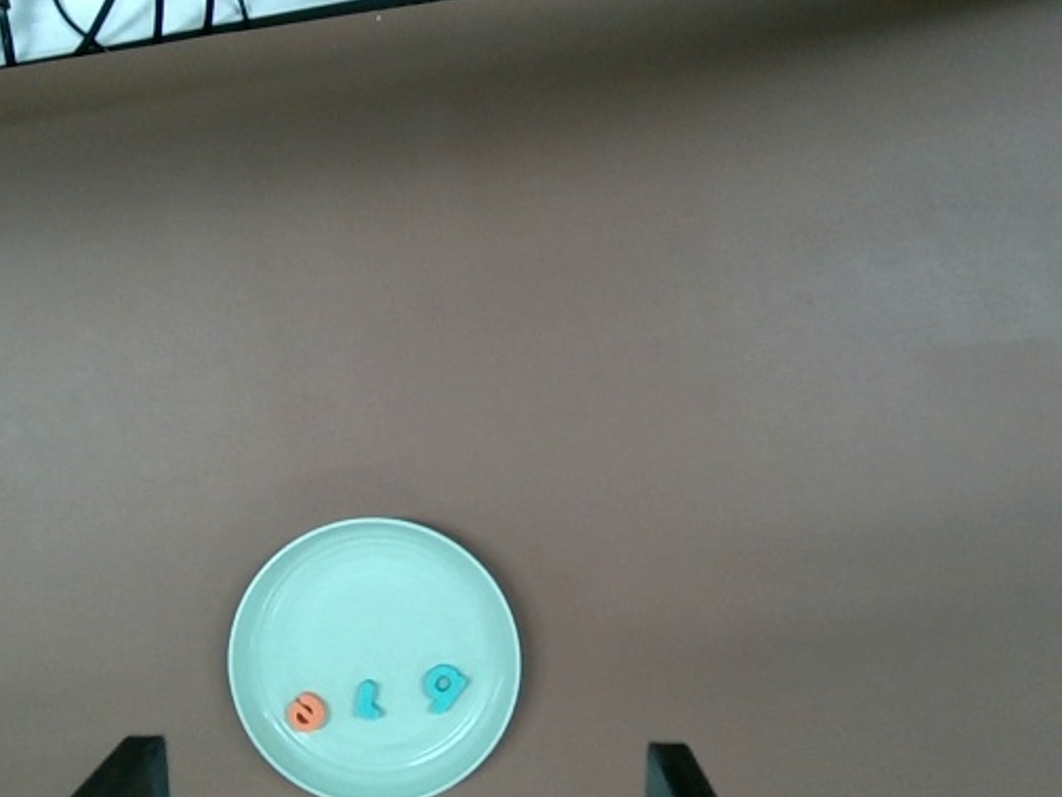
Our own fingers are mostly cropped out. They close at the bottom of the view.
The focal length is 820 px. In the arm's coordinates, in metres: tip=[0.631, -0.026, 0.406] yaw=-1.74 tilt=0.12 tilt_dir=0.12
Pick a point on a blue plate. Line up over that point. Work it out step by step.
Blue plate: pixel (375, 665)
Going straight down, the gripper lands at: (467, 553)
Error right in the picture ≈ -0.066 m
Error up in the picture ≈ -0.080 m
Picture right, in the arm's axes = (cos(yaw), sin(yaw)) = (cos(-1.74), sin(-1.74)) = (-0.168, -0.986)
Picture up, in the arm's axes = (-sin(yaw), cos(yaw)) = (0.986, -0.168)
Move = error right × picture right + error up × picture up = -0.066 × (-0.168, -0.986) + (-0.080) × (0.986, -0.168) = (-0.068, 0.079) m
Target = tip + move = (0.631, -0.026) + (-0.068, 0.079) = (0.563, 0.053) m
Distance to move = √((-0.068)² + 0.079²) = 0.104 m
Lined up to begin with (within 0.02 m)? 0.104 ≥ 0.02, so no
